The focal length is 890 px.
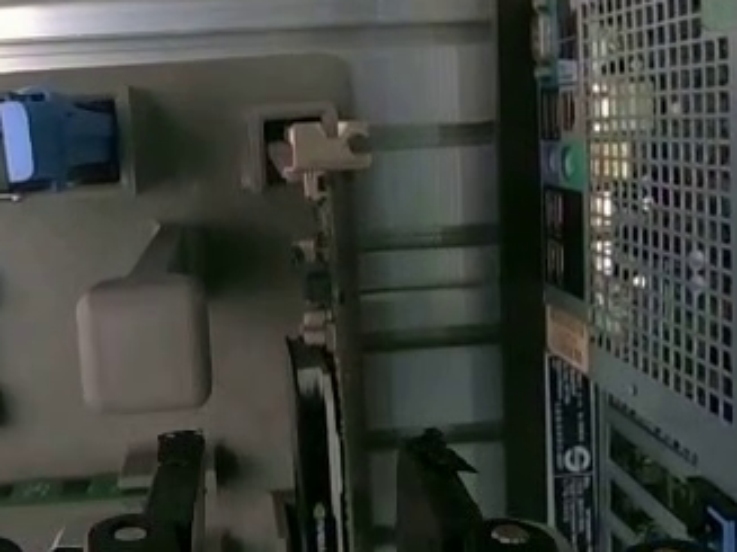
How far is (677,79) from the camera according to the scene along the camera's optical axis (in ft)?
0.766

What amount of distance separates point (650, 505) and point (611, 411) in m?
0.050

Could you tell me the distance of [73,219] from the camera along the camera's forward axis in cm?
32.6

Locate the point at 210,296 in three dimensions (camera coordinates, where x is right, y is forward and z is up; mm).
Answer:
(-61, 341, -8)

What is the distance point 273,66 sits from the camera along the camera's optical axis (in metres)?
0.330

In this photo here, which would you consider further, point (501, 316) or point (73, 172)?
point (501, 316)

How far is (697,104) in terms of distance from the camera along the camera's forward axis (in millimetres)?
228

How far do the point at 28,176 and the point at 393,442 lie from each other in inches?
9.01

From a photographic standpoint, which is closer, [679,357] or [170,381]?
[170,381]

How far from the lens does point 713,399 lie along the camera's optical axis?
0.765 ft

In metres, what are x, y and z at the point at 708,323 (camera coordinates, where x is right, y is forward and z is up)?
(0.083, 0.232, -0.011)

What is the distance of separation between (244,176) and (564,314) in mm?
126

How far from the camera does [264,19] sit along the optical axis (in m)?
0.330

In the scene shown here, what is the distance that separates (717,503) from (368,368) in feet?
0.511

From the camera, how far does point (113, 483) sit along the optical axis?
33.2 cm

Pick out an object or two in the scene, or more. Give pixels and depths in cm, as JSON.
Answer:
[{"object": "gpu", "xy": [325, 541], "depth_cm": 28.2}]

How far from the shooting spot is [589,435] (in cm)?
35.6

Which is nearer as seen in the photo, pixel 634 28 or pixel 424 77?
pixel 634 28
